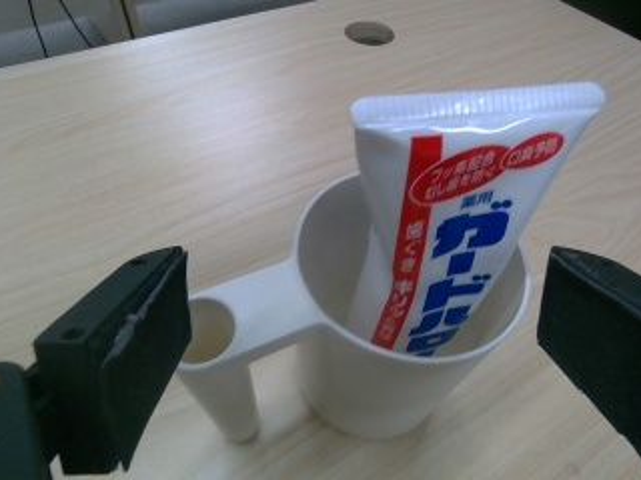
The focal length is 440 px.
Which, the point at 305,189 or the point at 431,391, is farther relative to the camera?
the point at 305,189

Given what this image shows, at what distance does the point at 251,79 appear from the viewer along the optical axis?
1.186 ft

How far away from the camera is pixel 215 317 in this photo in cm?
12.5

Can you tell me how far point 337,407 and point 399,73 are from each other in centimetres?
30.4

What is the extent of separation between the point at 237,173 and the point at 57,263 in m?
0.120

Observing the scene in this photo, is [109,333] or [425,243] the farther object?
[425,243]

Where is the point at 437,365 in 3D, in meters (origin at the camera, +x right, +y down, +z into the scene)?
(0.031, 0.033, 0.116)

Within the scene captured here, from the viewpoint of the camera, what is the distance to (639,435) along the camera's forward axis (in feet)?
0.231

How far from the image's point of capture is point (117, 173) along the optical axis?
287mm

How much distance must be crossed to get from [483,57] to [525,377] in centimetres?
30.9

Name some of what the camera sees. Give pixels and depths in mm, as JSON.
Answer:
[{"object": "cup", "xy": [397, 391], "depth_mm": 136}, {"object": "tube", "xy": [457, 201], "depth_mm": 103}]

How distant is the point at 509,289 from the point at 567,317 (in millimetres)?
53

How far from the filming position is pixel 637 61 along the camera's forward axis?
0.417m

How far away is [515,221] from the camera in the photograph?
110 millimetres

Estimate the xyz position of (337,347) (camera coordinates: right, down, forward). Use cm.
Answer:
(0.5, 3.1, 12.6)

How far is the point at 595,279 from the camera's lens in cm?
8.0

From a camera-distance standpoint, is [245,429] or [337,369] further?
[245,429]

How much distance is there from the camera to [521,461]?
7.59 inches
